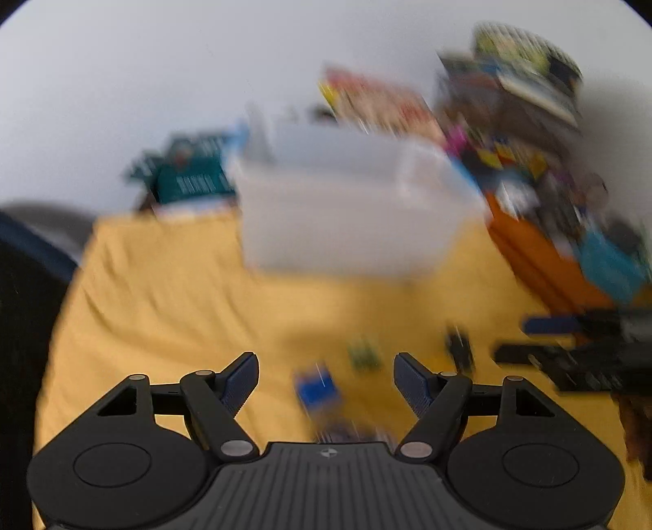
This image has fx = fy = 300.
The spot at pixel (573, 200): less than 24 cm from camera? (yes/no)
no
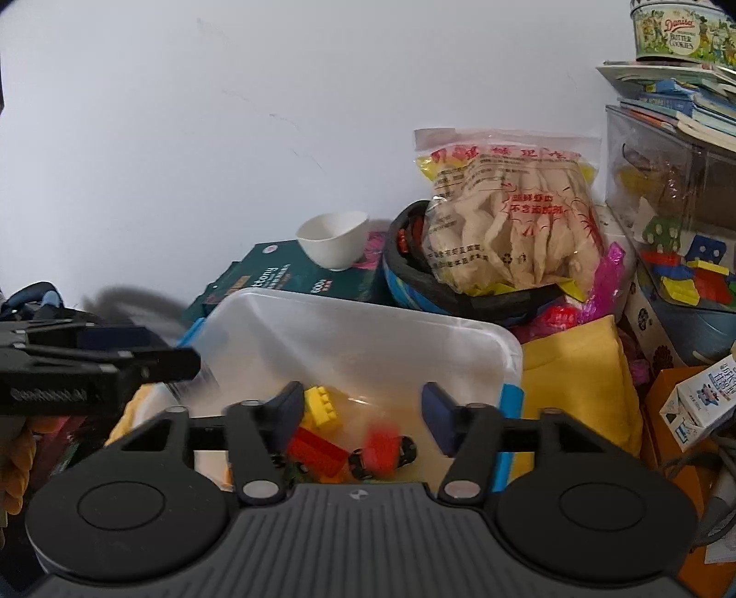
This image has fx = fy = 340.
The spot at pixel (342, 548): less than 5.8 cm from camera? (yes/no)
yes
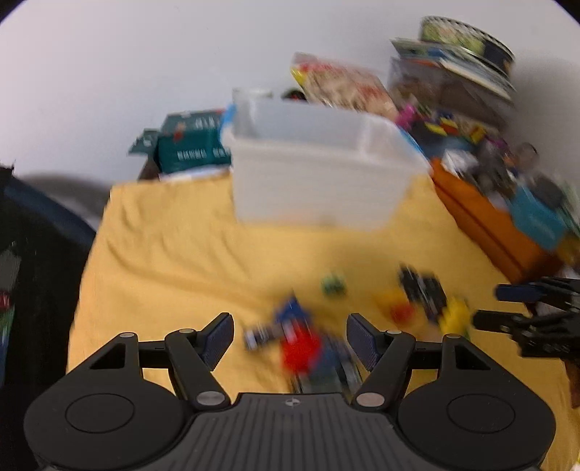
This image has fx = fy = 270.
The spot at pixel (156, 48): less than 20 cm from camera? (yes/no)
no
